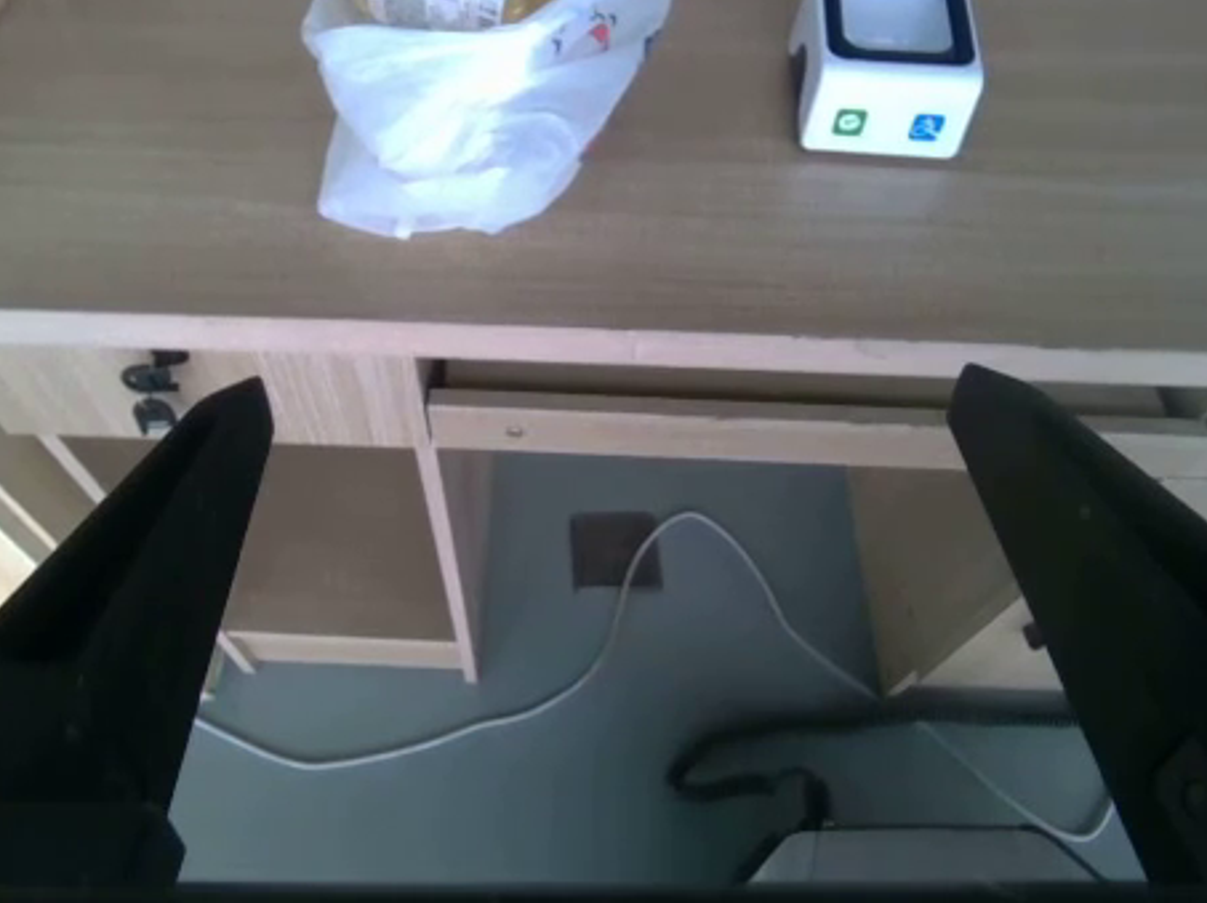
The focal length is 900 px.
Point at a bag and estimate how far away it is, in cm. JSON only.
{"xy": [475, 113], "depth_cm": 39.9}
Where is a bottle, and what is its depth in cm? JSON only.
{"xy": [446, 1], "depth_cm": 53.5}
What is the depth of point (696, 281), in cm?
46.8
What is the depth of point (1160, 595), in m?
0.087
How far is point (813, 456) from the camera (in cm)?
57.0
